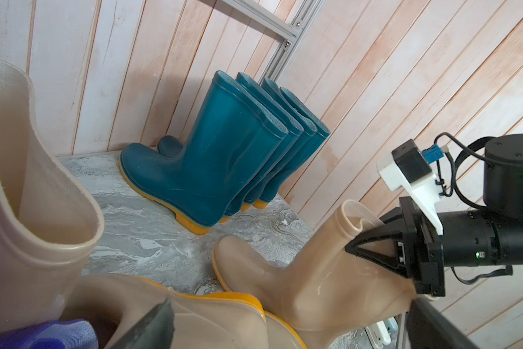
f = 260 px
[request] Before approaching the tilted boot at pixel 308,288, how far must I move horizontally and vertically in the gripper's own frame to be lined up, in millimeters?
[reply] Right by 24 mm, down by 210 mm.
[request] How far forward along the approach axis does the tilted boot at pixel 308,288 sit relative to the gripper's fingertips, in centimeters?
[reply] 18.0 cm.
